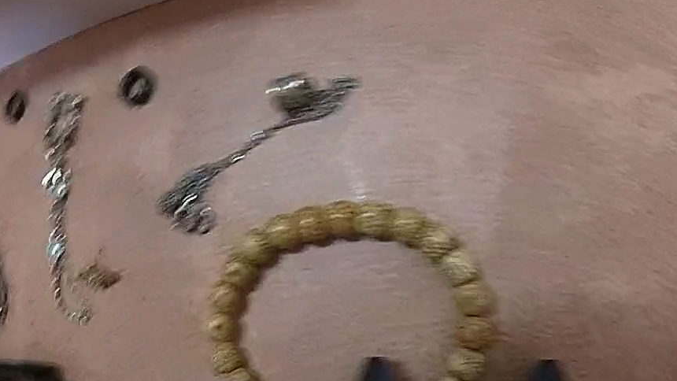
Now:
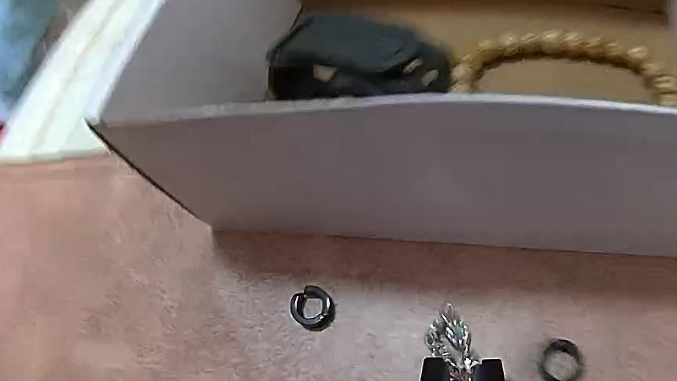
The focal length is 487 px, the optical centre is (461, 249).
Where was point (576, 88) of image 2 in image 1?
out of view
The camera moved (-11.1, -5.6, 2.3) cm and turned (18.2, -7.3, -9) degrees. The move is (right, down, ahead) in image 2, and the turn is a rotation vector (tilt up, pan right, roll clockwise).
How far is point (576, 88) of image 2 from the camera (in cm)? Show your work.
In image 1: out of view, so can't triangulate
Depth by eye ≈ 16.7 cm
